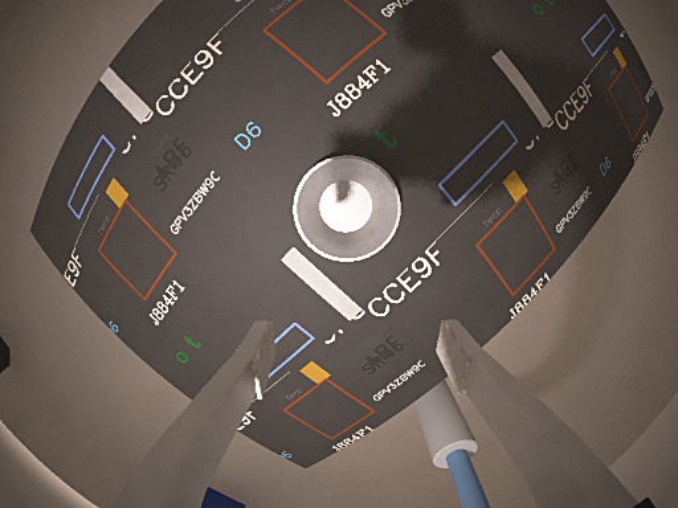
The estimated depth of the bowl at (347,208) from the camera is 0.320 m.
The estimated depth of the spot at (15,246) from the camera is 0.930 m.
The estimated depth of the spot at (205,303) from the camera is 0.351 m.
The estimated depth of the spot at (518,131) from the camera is 0.303 m.
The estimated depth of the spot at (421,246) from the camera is 0.340 m.
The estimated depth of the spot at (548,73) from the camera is 0.278 m.
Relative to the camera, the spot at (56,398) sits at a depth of 1.226 m.
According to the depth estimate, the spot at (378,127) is 0.301 m from the camera.
